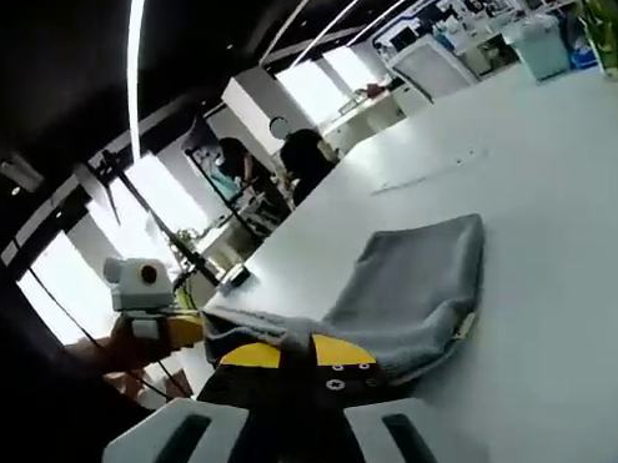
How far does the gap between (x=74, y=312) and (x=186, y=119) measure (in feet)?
13.15

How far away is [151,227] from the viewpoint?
983 millimetres

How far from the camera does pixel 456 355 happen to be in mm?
187

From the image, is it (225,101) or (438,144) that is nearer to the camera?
(438,144)

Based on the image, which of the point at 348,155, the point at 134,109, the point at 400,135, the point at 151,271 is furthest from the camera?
the point at 134,109

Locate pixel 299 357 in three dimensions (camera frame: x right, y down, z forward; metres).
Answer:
(-0.003, 0.048, 0.092)

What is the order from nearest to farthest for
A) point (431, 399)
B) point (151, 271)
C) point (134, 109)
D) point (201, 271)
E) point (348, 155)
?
point (431, 399)
point (151, 271)
point (201, 271)
point (348, 155)
point (134, 109)

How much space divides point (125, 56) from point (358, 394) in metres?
3.29

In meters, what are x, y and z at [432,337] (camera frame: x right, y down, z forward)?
(0.106, 0.091, 0.195)

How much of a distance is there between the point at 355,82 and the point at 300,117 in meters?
2.31

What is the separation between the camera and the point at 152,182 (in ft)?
12.92

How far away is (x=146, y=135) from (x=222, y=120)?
1507 millimetres

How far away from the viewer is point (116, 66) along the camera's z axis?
1.89m

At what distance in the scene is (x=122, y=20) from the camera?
53.64 inches

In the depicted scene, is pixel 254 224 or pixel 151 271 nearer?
pixel 151 271

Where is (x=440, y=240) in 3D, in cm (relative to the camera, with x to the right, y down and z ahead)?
(15.8, 1.2, 29.0)

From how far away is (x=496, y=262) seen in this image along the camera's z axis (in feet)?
0.74

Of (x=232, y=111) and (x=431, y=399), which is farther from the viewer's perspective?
(x=232, y=111)

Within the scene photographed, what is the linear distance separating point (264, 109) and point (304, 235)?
12.667ft

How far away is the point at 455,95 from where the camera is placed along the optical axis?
79.5 cm

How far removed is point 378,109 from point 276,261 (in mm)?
2867

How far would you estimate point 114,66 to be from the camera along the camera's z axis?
6.101 ft

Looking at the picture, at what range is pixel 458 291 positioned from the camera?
21.9 cm
